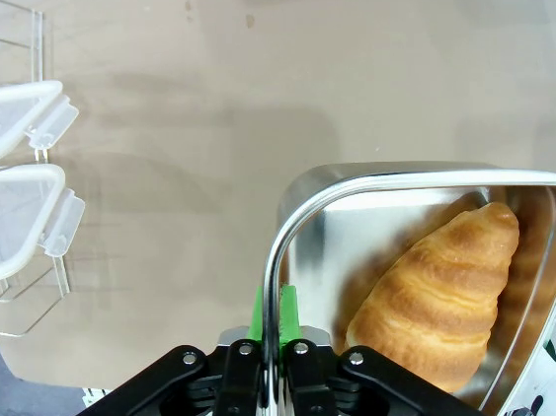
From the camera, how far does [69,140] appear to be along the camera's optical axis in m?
0.301

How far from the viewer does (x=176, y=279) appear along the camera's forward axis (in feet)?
1.158

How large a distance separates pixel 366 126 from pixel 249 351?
10.91 inches

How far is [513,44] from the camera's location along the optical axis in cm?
32.6

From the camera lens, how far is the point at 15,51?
26.6 cm

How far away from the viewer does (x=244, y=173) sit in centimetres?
33.2

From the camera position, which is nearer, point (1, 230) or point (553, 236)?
point (553, 236)

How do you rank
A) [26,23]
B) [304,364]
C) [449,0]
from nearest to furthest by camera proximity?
[304,364], [26,23], [449,0]

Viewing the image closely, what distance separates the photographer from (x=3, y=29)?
25.6 cm

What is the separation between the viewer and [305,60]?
0.310m

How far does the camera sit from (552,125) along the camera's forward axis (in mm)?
360

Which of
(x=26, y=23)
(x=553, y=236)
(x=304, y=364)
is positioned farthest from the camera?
(x=26, y=23)

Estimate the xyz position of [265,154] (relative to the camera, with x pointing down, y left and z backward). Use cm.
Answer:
(-5.0, 1.2, -32.9)

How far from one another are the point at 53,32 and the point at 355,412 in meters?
0.378

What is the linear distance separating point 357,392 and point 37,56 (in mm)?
375

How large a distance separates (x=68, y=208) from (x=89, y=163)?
81 mm

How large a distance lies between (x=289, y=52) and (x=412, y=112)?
13.5cm

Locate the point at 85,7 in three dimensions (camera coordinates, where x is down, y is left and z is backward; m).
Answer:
(-0.192, 0.181, -0.268)

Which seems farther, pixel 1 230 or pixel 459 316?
pixel 1 230

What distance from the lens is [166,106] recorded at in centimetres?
30.6

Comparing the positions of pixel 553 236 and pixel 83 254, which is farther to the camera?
pixel 83 254

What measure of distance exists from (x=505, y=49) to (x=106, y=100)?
0.432 metres

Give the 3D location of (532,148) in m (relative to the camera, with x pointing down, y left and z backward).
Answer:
(-0.074, -0.319, -0.365)
